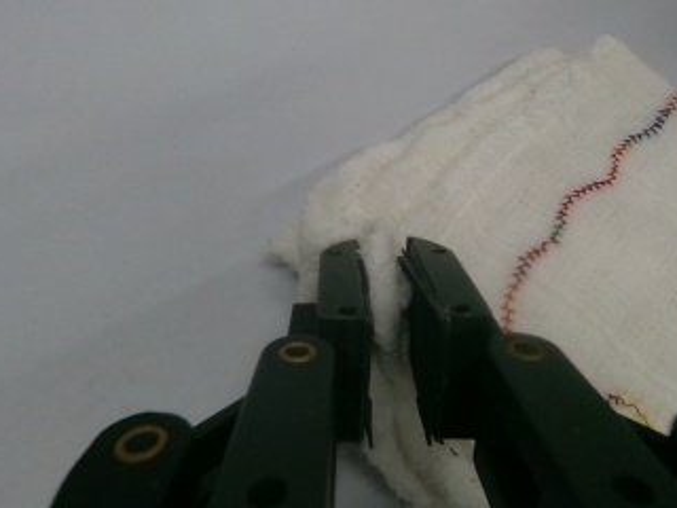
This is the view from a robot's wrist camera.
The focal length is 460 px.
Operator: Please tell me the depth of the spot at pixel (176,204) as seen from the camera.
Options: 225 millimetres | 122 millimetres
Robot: 122 millimetres
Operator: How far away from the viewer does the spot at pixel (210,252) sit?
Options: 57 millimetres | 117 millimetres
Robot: 117 millimetres
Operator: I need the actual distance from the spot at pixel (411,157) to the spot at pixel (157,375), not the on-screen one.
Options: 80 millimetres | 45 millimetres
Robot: 80 millimetres
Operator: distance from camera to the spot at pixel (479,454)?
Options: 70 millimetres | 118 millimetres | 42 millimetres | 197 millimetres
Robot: 70 millimetres
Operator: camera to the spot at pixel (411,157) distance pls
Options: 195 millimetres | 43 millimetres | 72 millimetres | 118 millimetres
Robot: 118 millimetres
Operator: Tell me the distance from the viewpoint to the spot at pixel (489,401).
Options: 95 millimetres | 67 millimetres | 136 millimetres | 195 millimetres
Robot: 67 millimetres
